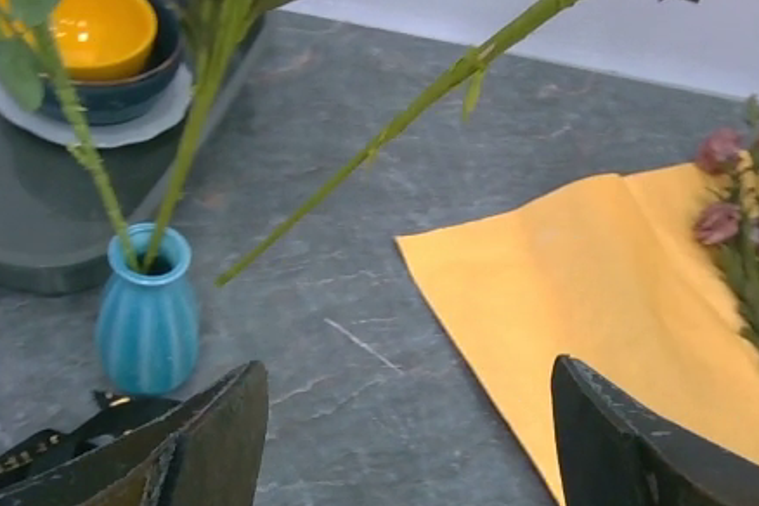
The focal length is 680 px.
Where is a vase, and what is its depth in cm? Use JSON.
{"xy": [148, 330], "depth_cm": 36.5}
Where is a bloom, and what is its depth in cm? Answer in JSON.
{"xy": [716, 226], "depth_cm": 66.9}
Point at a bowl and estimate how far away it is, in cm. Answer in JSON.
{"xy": [113, 101], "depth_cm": 48.6}
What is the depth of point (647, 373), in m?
0.557
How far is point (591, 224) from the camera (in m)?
0.634
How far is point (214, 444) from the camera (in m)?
0.109
